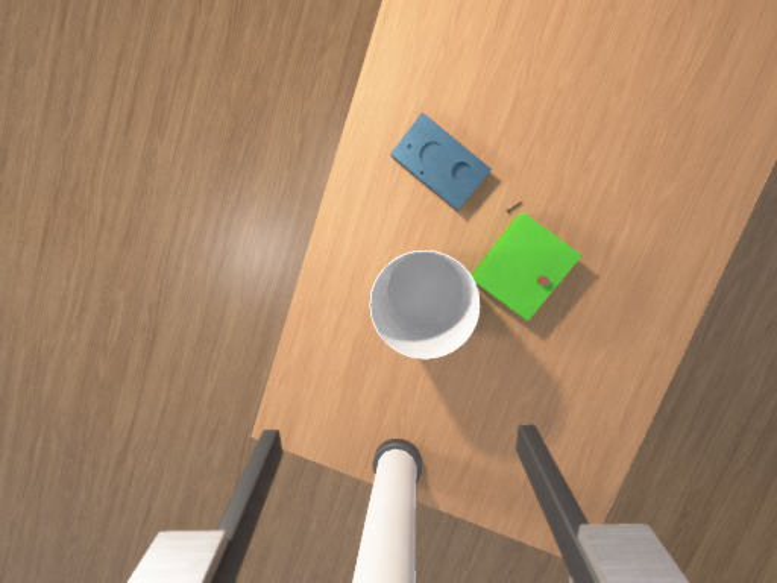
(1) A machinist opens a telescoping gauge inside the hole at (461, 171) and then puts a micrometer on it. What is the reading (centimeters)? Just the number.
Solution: 3
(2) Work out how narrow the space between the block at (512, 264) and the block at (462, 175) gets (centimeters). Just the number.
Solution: 8
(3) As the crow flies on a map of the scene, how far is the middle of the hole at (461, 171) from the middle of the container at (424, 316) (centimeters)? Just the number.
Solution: 20
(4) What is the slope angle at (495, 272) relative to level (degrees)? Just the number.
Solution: 0
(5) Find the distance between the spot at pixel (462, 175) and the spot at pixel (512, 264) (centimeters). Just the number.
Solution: 17
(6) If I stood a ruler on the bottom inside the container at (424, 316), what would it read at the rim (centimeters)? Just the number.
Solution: 17
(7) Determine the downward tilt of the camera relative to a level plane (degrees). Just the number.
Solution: 81
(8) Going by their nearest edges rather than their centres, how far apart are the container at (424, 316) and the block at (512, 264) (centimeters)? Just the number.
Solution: 1
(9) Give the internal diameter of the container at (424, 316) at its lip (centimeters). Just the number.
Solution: 14
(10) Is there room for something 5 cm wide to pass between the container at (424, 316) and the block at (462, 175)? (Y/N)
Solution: Y
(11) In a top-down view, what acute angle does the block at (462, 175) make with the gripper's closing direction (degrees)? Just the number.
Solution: 41
